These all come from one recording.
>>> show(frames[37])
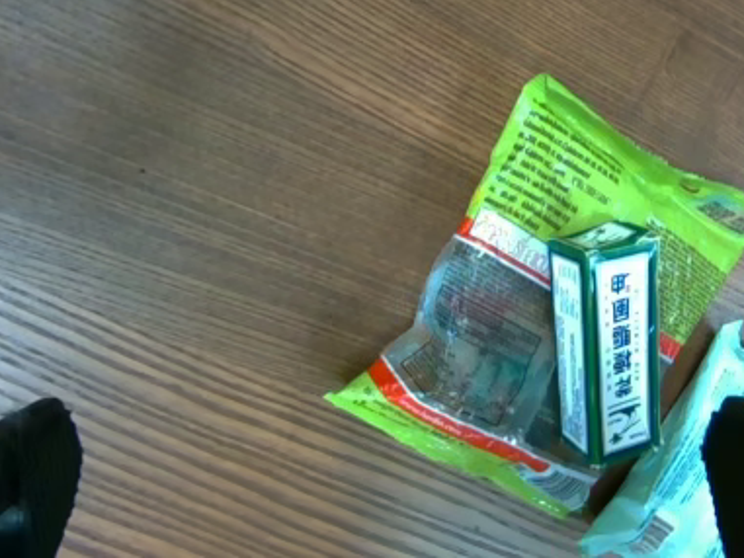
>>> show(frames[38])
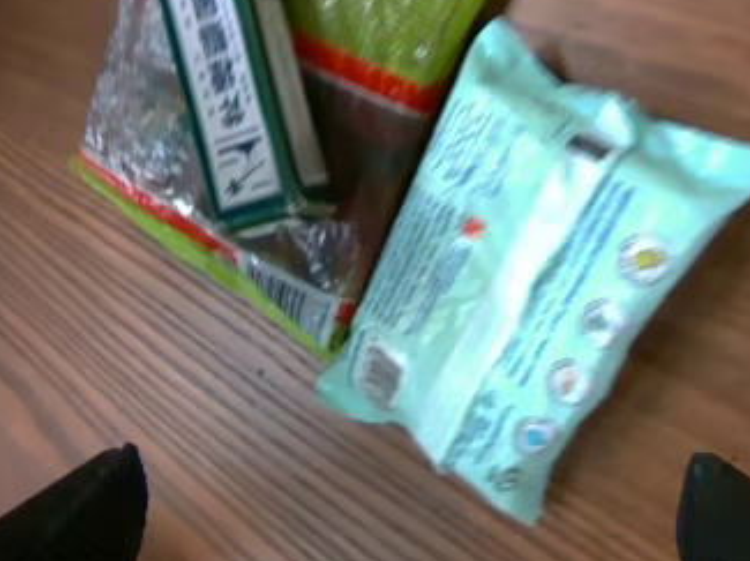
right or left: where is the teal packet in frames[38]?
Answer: Right
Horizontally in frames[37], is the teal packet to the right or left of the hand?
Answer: Right
